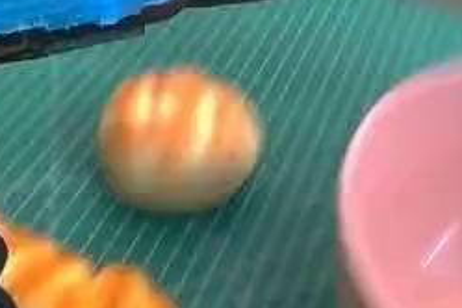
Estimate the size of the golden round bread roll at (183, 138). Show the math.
True span ≈ 7.8 cm
Edge pixels: (98, 144), (263, 134)
Span in pixels = √((263 - 98)² + (144 - 134)²) = 165 px
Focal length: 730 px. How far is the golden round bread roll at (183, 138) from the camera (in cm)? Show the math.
Distance from the camera = focal length × true span / span in pixels = 730 × 7.8 / 165 = 34.5 cm
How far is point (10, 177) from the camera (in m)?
0.354
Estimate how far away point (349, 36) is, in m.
0.452
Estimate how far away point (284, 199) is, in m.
0.356
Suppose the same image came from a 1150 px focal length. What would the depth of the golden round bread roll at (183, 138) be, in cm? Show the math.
Distance from the camera = focal length × true span / span in pixels = 1150 × 7.8 / 165 = 54.4 cm
